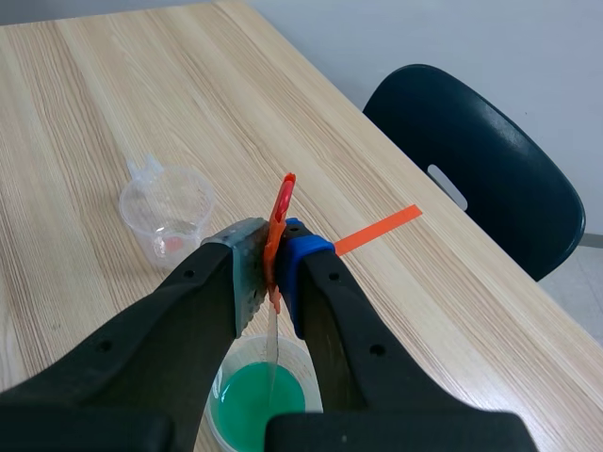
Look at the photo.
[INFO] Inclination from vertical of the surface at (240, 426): 78 deg
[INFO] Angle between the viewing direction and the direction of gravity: 36 deg
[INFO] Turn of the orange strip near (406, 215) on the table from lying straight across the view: 33 deg
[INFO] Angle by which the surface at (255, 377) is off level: 18 deg
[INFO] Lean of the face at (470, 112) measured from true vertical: 44 deg
